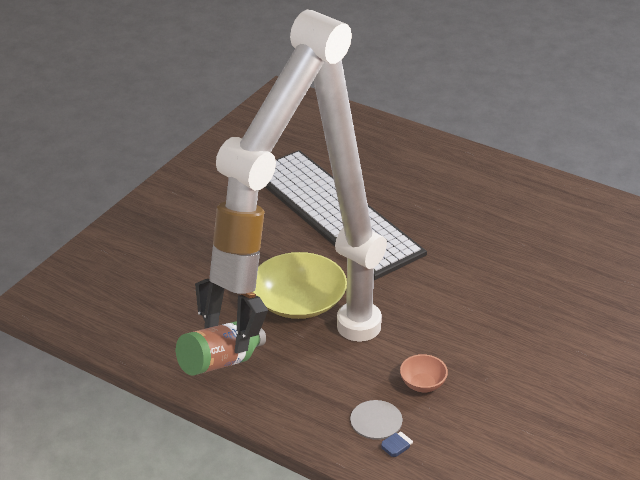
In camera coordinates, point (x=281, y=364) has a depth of 8 ft.
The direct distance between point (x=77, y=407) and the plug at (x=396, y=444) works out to 5 ft.
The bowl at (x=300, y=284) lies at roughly 8 ft from the camera.
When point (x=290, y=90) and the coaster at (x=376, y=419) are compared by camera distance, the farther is the coaster at (x=376, y=419).
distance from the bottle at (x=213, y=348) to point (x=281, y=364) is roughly 1 ft
